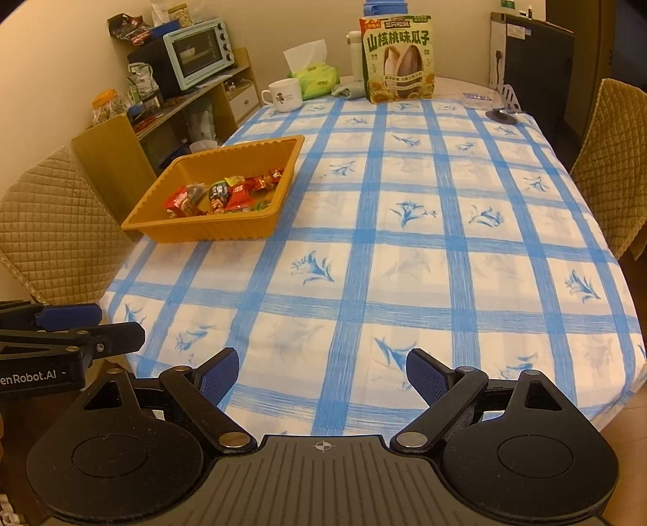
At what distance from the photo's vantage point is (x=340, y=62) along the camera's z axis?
1198 millimetres

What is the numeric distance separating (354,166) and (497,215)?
9.94 inches

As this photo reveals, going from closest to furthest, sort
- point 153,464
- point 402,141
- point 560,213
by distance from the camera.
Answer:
point 153,464 < point 560,213 < point 402,141

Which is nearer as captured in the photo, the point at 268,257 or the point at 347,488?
the point at 347,488

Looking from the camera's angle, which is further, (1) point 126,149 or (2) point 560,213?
(1) point 126,149

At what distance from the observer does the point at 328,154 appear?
1.758 feet

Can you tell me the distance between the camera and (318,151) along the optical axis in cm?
55.0

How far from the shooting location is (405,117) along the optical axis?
2.015ft

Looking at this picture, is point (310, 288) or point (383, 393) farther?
point (310, 288)

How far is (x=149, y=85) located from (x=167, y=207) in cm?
103.0

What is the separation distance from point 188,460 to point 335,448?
0.030 metres

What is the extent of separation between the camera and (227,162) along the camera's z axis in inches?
19.80

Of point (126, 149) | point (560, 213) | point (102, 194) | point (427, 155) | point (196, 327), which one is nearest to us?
point (196, 327)

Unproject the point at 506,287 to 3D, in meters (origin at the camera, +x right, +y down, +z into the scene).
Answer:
(0.211, 0.008, 0.303)

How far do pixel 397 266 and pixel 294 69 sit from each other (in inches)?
29.27

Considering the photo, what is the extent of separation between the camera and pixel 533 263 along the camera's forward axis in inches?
12.44

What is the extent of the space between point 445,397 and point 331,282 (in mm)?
275

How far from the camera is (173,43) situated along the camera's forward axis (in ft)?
2.795

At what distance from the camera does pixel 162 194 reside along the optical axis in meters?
0.473

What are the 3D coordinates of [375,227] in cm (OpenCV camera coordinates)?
(6.8, -6.9, 39.1)

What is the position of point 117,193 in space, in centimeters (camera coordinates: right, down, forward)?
(-84.1, -35.2, 98.9)

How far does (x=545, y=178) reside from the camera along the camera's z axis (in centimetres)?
41.9

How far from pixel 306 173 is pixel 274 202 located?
174 millimetres
